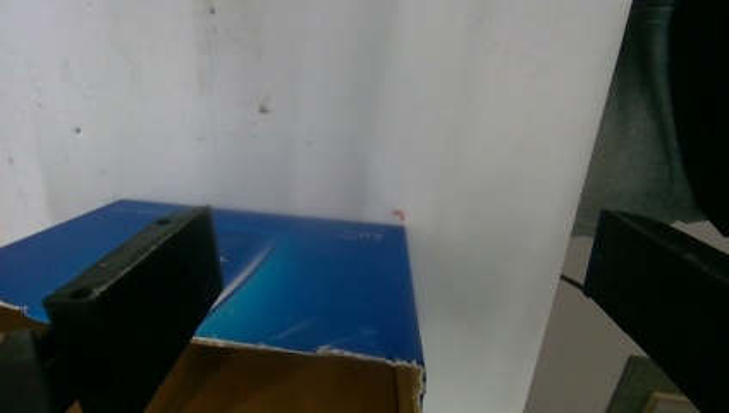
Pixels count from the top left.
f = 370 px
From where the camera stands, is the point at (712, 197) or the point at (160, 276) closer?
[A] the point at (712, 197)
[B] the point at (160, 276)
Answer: B
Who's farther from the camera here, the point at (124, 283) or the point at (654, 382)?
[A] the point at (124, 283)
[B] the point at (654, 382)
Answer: B
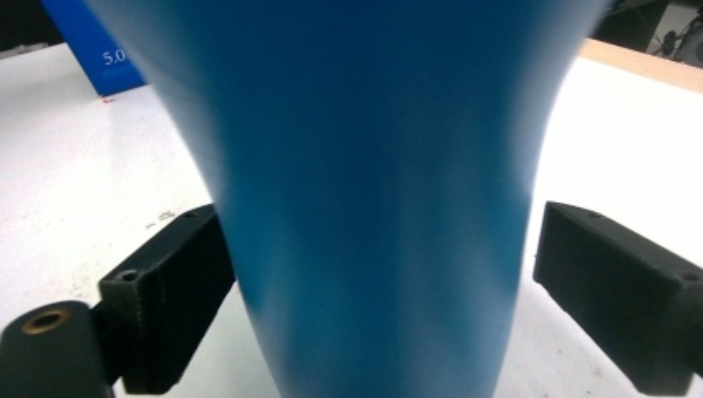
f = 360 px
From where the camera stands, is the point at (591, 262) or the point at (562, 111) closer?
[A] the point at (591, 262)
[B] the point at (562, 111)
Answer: A
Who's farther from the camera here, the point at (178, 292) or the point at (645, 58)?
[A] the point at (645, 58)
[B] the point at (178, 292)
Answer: A
